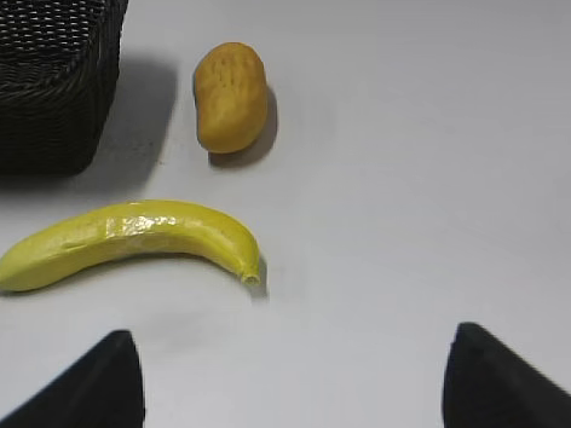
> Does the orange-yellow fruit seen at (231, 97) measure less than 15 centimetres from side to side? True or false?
true
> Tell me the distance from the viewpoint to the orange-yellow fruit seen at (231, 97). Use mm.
478 millimetres
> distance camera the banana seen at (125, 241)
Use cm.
41.3 centimetres
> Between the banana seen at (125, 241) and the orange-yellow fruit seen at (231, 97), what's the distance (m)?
0.149 metres
